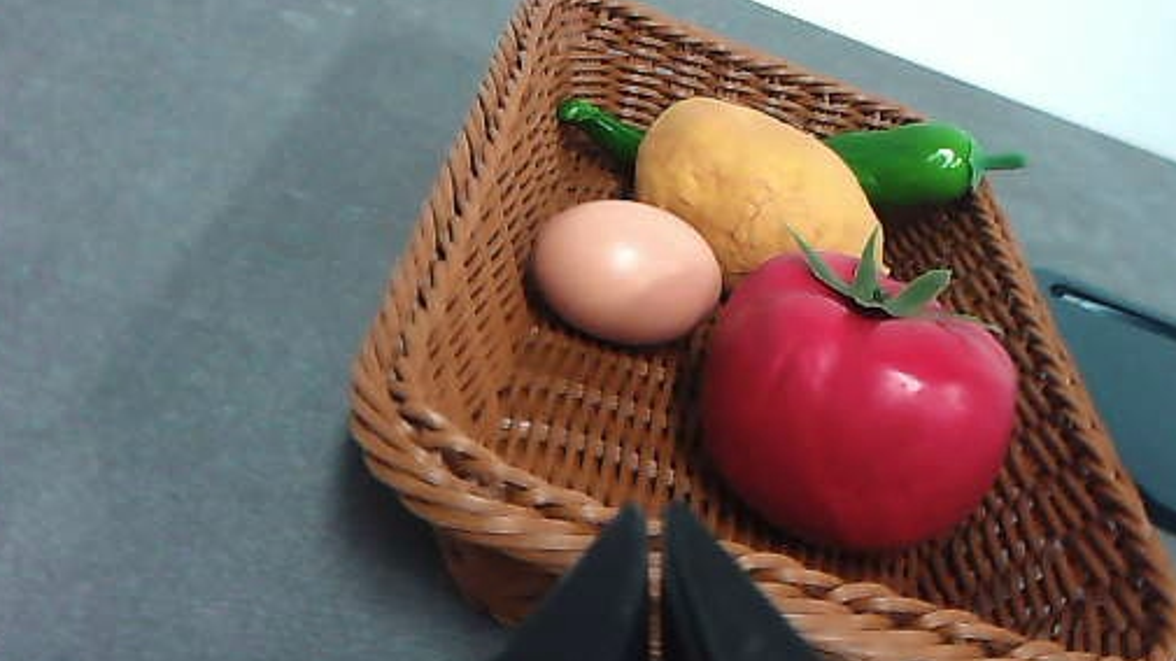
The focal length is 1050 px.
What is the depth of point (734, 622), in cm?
9.2
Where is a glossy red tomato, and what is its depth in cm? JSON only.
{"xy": [858, 424], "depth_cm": 25.2}
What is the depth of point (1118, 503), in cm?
26.8
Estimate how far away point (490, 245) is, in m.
0.288
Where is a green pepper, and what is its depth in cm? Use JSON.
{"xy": [909, 164], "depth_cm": 39.9}
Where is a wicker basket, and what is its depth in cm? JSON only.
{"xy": [511, 429], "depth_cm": 28.5}
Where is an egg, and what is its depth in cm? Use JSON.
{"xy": [625, 268], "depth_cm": 30.7}
